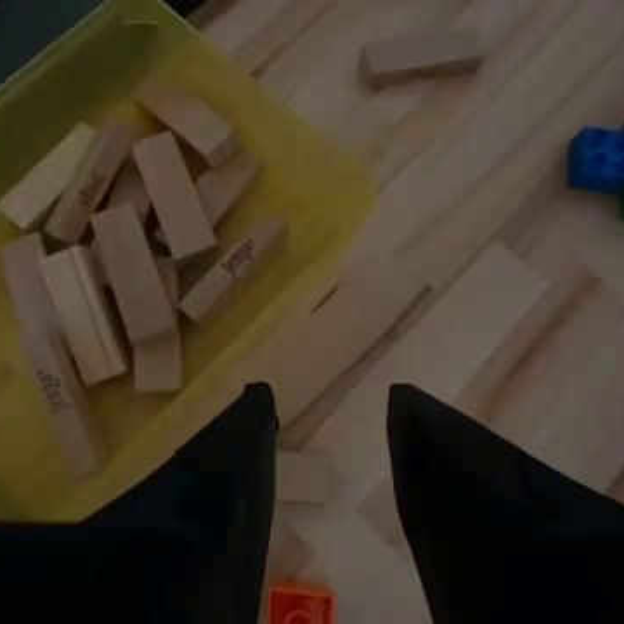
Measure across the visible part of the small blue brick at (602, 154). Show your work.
Real size ≈ 3.8 cm
Opposite edges: (601, 191), (604, 129)
Size in pixels = √((604 − 601)² + (191 − 129)²) = 62 px
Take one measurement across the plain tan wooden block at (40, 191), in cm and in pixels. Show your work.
Real size ≈ 6.4 cm
Opposite edges: (12, 220), (91, 141)
Size in pixels = √((91 − 12)² + (220 − 141)²) = 112 px
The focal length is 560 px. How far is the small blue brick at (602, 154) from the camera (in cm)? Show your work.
Distance from the camera = focal length × real size ÷ size in pixels = 560 × 3.8 ÷ 62 = 34.3 cm
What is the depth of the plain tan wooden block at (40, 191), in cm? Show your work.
Distance from the camera = focal length × real size ÷ size in pixels = 560 × 6.4 ÷ 112 = 32.0 cm
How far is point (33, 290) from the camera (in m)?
0.305
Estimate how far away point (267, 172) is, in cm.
33.9
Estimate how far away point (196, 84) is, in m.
0.334
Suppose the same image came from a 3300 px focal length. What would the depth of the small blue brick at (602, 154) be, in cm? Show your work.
Distance from the camera = focal length × real size ÷ size in pixels = 3300 × 3.8 ÷ 62 = 202.3 cm
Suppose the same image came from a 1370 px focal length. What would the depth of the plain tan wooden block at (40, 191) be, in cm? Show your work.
Distance from the camera = focal length × real size ÷ size in pixels = 1370 × 6.4 ÷ 112 = 78.3 cm
